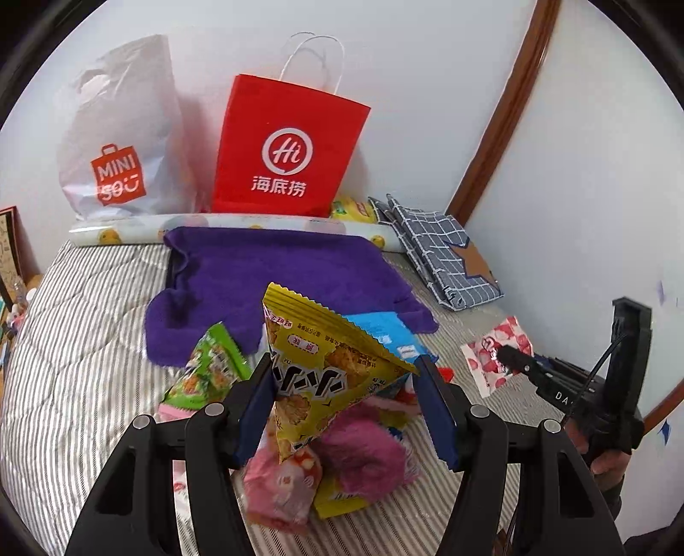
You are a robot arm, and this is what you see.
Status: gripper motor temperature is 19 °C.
1. Can you tell how far the yellow snack bag at pixel (325, 368) is from the camera?
3.9 in
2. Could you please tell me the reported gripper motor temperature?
The reported gripper motor temperature is 19 °C.
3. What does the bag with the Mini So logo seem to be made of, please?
It seems to be made of thin white plastic.
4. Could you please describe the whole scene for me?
A black gripper is holding up a snack packet above a striped surface with several other colourful packets on it. Behind them are a folded cloth, a long patterned roll and two shopping bags against a pale wall. On the right, a hand holds another black gripper device near a small patterned packet.
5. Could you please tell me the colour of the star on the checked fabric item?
Brown
